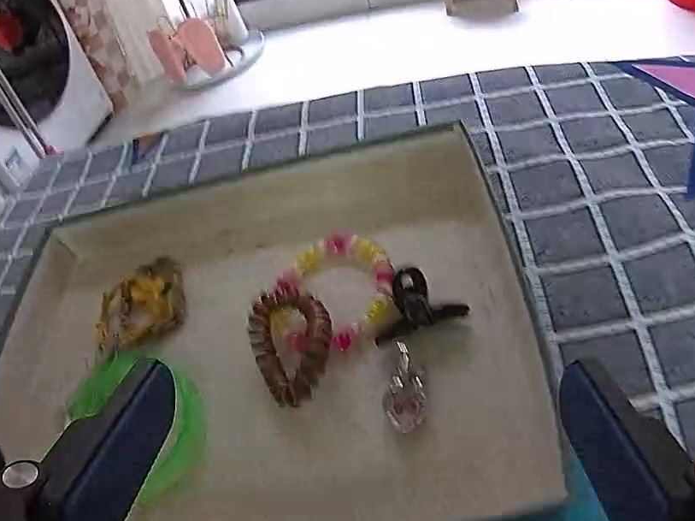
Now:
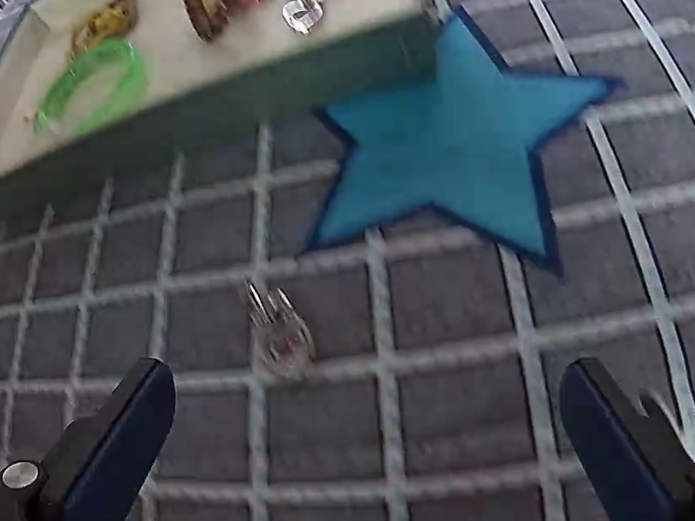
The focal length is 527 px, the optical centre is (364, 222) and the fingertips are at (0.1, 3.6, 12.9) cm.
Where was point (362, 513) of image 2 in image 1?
out of view
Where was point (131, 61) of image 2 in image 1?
[183, 402]
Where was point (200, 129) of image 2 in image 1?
out of view
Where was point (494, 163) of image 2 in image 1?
out of view
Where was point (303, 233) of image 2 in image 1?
out of view
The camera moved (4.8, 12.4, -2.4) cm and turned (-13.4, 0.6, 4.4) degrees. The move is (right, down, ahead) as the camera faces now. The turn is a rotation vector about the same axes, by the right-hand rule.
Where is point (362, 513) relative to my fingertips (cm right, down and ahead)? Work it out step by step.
Same point in image 1: out of view, so can't triangulate
Estimated depth ≈ 13.4 cm
Right of the camera ≈ -0.1 cm
Down from the camera ≈ 8.3 cm
Offset = (right, down, depth) − fingertips = (-0.1, 8.3, 13.4) − (0.1, 3.6, 12.9) = (-0.2, 4.7, 0.5) cm
Between the fingers? no
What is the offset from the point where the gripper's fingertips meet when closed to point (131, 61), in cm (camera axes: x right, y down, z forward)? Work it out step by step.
Same point in image 1: (183, 402)
Lens distortion: too large to triangulate
Estimated depth ≈ 25.7 cm
Right of the camera ≈ -12.7 cm
Down from the camera ≈ -8.8 cm
Offset = (right, down, depth) − fingertips = (-12.7, -8.8, 25.7) − (0.1, 3.6, 12.9) = (-12.8, -12.4, 12.8) cm
Between the fingers? no
